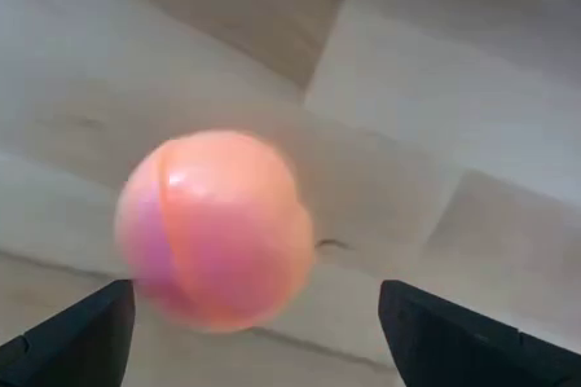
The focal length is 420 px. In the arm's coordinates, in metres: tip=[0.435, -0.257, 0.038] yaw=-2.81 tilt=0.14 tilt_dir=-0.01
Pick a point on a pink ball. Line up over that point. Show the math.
Pink ball: at (215, 242)
Spot straight below the gripper: (274, 263)
Offset right in the image ≈ -0.018 m
Offset up in the image ≈ 0.007 m
Image right, in the arm's axes = (cos(yaw), sin(yaw)) = (cos(-2.81), sin(-2.81)) = (-0.946, -0.326)
Image up, in the arm's axes = (-sin(yaw), cos(yaw)) = (0.326, -0.946)
Move = offset right * image right + offset up * image up = -0.018 * (-0.946, -0.326) + 0.007 * (0.326, -0.946) = (0.019, -0.001) m
New position = tip + move = (0.435, -0.257) + (0.019, -0.001) = (0.454, -0.258) m
Length of the move = sqrt(0.019^2 + (-0.001)^2) = 0.019 m
Lined up before moving (within 0.02 m)? 0.019 < 0.02, so yes
